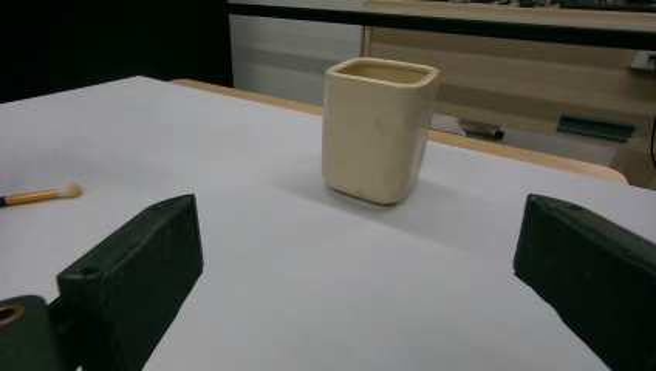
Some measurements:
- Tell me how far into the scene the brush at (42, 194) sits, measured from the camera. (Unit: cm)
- 28.4 centimetres.
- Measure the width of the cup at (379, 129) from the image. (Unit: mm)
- 88 millimetres.
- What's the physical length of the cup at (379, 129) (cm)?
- 13.0 centimetres.
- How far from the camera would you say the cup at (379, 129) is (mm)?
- 256 millimetres.
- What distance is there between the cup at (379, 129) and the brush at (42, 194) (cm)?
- 28.8 centimetres.
